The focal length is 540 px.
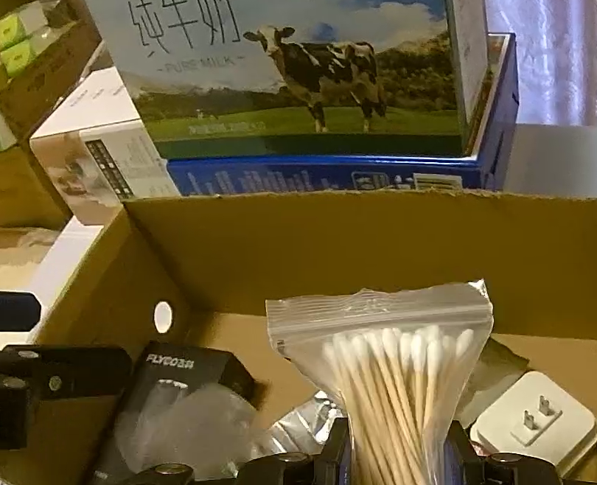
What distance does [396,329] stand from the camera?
0.497 ft

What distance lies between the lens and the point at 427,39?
31.4 cm

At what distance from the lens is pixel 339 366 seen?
5.79 inches

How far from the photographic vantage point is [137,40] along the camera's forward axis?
398 mm

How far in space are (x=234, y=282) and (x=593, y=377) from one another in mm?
267

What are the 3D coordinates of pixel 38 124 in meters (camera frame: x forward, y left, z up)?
(1.136, 0.594, 0.273)

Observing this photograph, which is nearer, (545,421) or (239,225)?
(545,421)

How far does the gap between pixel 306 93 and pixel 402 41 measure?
3.28 inches

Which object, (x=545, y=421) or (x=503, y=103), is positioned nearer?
(x=545, y=421)

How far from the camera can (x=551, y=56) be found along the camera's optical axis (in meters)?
1.238

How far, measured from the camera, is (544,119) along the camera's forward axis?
4.485ft

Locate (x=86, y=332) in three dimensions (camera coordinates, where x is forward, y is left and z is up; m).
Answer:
(0.351, 0.145, -0.056)

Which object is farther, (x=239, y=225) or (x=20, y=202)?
(x=20, y=202)

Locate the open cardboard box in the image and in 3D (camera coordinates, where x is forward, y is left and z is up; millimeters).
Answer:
[367, 233], at (330, -41, 6)

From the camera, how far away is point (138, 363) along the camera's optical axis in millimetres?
390

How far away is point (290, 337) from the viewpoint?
0.516ft

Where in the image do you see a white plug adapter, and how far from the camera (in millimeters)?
(536, 419), 279 millimeters

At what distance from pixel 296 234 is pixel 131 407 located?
0.548 ft

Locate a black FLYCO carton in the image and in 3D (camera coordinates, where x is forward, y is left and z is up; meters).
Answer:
(175, 403), at (0.351, 0.084, -0.104)

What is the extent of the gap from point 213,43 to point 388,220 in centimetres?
18.3
